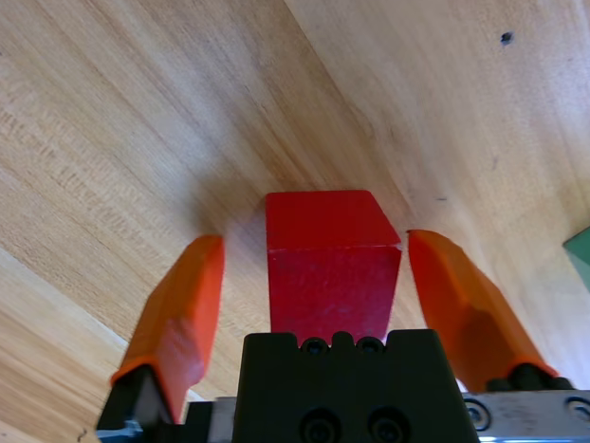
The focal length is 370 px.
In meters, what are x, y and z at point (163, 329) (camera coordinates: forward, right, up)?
(0.092, -0.032, -0.027)

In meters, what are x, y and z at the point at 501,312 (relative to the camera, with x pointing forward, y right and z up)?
(0.094, 0.053, -0.023)

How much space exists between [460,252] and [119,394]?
101mm

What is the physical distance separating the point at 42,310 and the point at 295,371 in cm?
14.2

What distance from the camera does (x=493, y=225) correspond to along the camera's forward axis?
0.513 feet

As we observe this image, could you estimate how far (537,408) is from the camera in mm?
70

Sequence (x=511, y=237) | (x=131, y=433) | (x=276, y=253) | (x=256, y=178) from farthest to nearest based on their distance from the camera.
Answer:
(x=511, y=237) → (x=256, y=178) → (x=276, y=253) → (x=131, y=433)

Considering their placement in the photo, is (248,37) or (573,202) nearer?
(248,37)

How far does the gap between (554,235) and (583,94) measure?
2.35 inches

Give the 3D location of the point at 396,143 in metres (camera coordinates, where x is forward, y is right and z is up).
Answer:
(0.137, 0.037, 0.028)

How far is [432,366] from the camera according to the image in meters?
0.072

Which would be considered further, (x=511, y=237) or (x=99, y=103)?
(x=511, y=237)

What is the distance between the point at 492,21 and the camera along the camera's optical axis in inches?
4.71

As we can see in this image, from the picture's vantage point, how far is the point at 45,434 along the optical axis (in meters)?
0.199

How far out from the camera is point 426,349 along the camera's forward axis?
76mm

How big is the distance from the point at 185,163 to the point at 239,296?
0.208 feet

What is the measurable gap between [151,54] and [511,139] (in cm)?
13.0

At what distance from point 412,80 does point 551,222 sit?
90mm

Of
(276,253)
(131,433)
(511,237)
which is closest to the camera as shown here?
(131,433)

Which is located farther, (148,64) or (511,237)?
(511,237)

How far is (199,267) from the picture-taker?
4.53 inches

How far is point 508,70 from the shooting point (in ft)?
0.417

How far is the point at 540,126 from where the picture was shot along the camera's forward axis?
5.41 inches
